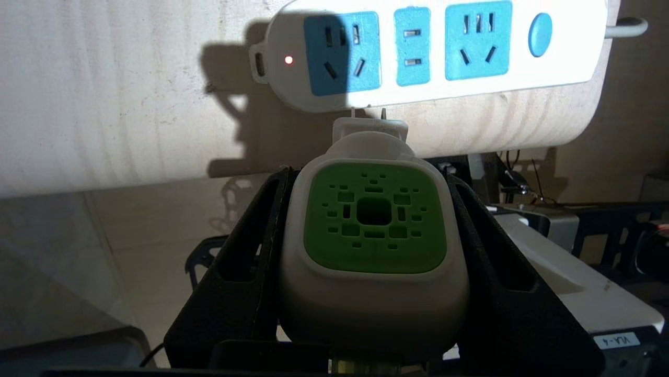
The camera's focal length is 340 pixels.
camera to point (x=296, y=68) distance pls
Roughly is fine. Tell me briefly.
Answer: 17 centimeters from the camera.
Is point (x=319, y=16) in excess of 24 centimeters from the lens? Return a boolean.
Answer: False
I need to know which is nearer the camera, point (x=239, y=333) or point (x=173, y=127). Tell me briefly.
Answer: Point (x=239, y=333).
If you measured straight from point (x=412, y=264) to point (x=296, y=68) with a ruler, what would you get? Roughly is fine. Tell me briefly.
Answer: I'd say 12 centimeters.
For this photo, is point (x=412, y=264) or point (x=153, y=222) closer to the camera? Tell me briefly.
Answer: Point (x=412, y=264) sits closer.
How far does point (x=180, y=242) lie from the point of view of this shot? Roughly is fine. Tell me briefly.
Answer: Estimated at 107 centimeters.
